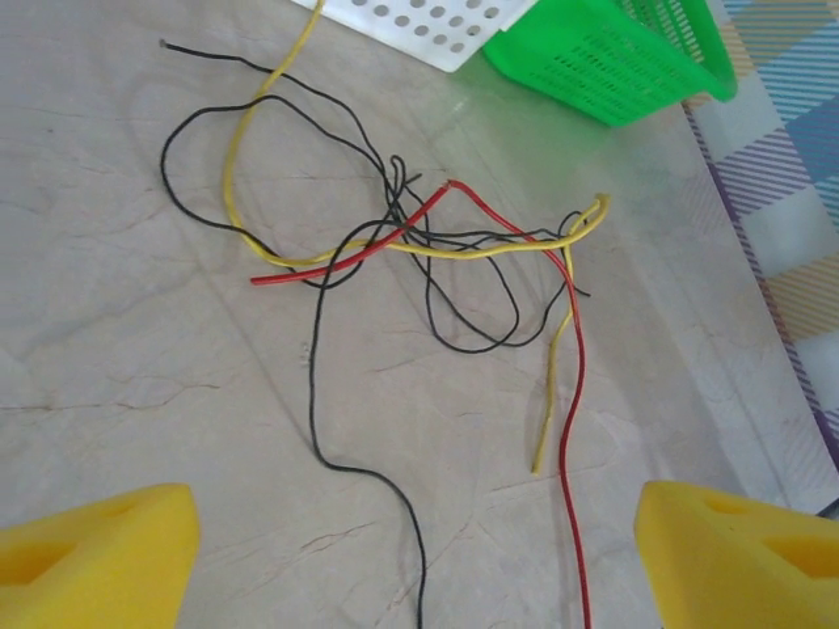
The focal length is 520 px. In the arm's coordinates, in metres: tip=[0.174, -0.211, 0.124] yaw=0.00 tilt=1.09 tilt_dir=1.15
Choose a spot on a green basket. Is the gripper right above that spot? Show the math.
Green basket: at (619, 59)
Where the gripper would land: (214, 547)
Gap right in the picture ≈ 0.205 m
Gap up in the picture ≈ 0.324 m
Picture right, in the arm's axes = (cos(yaw), sin(yaw)) = (cos(0.00), sin(0.00)) = (1.000, 0.000)
Picture up, in the arm's axes = (-sin(yaw), cos(yaw)) = (0.000, 1.000)
Move = gap right * picture right + gap up * picture up = 0.205 * (1.000, 0.000) + 0.324 * (0.000, 1.000) = (0.205, 0.324) m
Target = tip + move = (0.174, -0.211) + (0.205, 0.324) = (0.379, 0.113) m
Length of the move = sqrt(0.205^2 + 0.324^2) = 0.383 m
Lined up (within 0.02 m)? 0.383 >= 0.02, so no
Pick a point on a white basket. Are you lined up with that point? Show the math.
White basket: at (438, 32)
Where the gripper would land: (214, 547)
Gap right in the picture ≈ 0.071 m
Gap up in the picture ≈ 0.286 m
Picture right, in the arm's axes = (cos(yaw), sin(yaw)) = (cos(0.00), sin(0.00)) = (1.000, 0.000)
Picture up, in the arm's axes = (-sin(yaw), cos(yaw)) = (0.000, 1.000)
Move = gap right * picture right + gap up * picture up = 0.071 * (1.000, 0.000) + 0.286 * (0.000, 1.000) = (0.071, 0.286) m
Target = tip + move = (0.174, -0.211) + (0.071, 0.286) = (0.245, 0.075) m
Length of the move = sqrt(0.071^2 + 0.286^2) = 0.295 m
Lined up (within 0.02 m)? 0.295 >= 0.02, so no
